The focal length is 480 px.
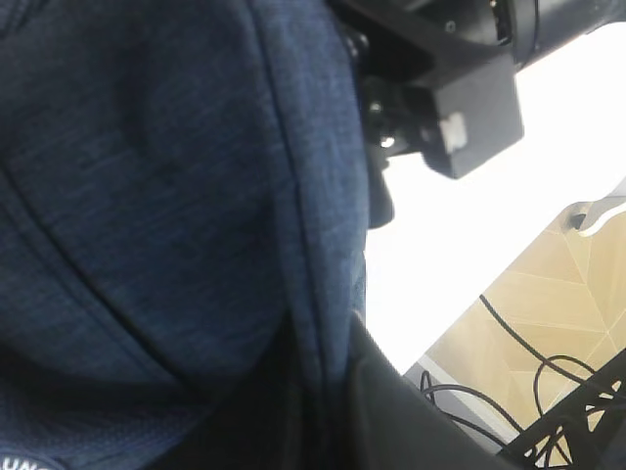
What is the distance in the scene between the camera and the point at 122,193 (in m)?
0.112

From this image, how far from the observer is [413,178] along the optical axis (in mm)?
345

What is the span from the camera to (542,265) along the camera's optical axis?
4.984 feet

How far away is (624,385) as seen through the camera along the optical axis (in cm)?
46.8

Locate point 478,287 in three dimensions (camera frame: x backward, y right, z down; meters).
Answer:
(-0.376, 0.129, 0.053)

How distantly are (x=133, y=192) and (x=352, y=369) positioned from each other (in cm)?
6.4

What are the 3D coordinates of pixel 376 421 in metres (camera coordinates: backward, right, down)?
(-0.073, 0.009, 0.030)

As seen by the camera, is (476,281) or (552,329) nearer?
(476,281)

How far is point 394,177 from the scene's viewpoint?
1.105 feet

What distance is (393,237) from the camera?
33.8 centimetres

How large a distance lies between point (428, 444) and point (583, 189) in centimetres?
43.0

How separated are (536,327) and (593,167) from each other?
1.240 meters

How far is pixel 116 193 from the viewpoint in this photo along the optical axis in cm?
11.2

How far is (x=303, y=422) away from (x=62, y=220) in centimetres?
7.6

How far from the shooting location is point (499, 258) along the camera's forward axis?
38.4 cm

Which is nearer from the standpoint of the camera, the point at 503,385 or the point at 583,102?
the point at 583,102

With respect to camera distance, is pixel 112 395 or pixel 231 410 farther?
pixel 112 395

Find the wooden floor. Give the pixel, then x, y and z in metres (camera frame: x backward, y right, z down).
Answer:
(548, 312), at (-1.543, 0.747, 0.298)
